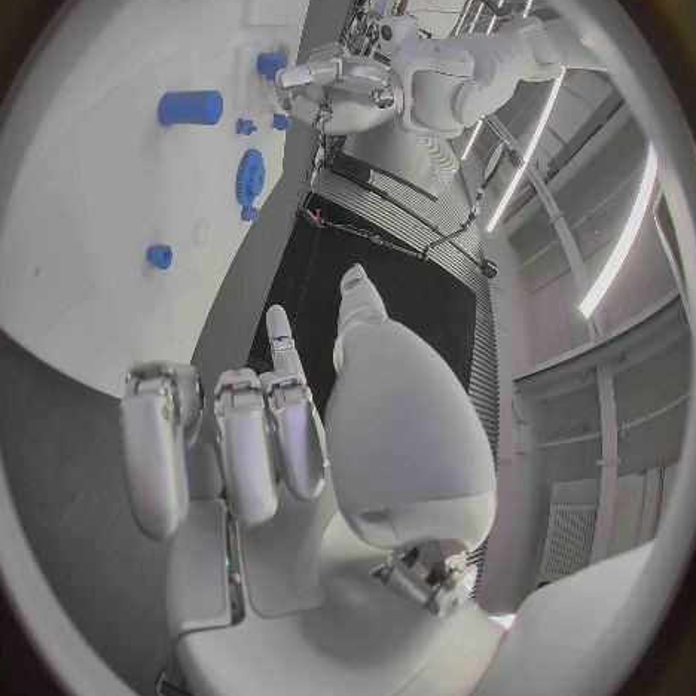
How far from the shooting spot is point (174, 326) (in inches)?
5.95

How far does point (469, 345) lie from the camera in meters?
1.27

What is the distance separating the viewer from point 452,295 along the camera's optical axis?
1.27 meters

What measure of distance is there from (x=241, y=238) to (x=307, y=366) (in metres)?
0.67

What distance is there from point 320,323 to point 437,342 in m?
0.72

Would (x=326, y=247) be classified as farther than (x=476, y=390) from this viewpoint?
No

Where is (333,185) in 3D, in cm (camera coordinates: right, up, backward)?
(-7.8, 78.1, -105.0)

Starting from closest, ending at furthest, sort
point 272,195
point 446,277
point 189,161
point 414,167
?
1. point 189,161
2. point 272,195
3. point 414,167
4. point 446,277

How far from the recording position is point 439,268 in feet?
4.14

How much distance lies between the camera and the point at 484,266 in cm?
98.3

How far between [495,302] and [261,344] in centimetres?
214.5

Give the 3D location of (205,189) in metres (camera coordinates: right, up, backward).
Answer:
(-0.129, 0.118, -0.134)

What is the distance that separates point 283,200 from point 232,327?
0.29 meters

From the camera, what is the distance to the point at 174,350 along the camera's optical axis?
15.9 centimetres

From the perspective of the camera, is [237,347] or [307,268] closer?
[237,347]

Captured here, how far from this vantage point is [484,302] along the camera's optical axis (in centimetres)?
151.7

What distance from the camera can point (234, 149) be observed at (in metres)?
0.15

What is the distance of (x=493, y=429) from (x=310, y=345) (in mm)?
1510

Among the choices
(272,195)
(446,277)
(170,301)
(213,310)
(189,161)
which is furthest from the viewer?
(446,277)

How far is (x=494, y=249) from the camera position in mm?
2010

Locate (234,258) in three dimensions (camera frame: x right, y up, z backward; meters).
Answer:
(-0.172, 0.110, -0.263)

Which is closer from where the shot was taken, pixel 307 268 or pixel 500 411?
pixel 307 268

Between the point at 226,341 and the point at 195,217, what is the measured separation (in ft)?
0.74
